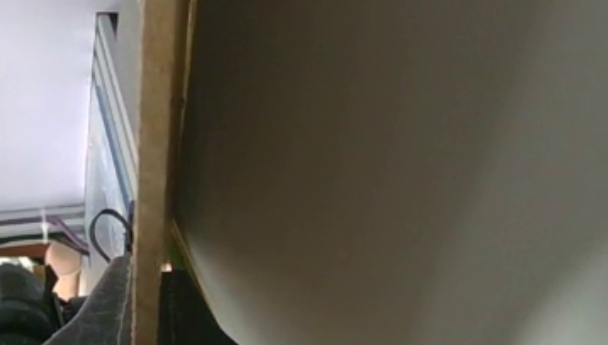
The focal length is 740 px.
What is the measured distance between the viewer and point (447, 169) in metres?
0.206

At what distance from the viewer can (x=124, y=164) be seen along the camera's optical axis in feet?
2.024

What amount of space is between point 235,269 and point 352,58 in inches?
6.56

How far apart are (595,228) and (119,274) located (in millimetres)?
97

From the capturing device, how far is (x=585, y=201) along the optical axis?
0.163 m

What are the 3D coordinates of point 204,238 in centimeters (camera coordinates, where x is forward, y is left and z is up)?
(42.9, 5.9, -3.9)

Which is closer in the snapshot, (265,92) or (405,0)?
(405,0)

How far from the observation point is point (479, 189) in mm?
194

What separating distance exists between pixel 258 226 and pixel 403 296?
125 mm

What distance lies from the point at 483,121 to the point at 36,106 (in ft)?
2.080

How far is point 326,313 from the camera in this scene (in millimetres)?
283

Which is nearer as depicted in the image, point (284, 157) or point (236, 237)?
point (284, 157)

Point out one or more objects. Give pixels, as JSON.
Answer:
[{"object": "board", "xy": [170, 34]}]

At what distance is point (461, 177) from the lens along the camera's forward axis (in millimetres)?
201

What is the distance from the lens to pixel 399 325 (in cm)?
23.3

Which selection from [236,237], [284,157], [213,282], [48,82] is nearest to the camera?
[284,157]

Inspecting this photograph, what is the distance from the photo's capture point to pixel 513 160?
181mm

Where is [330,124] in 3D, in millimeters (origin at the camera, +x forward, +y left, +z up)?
(267, -8, 17)
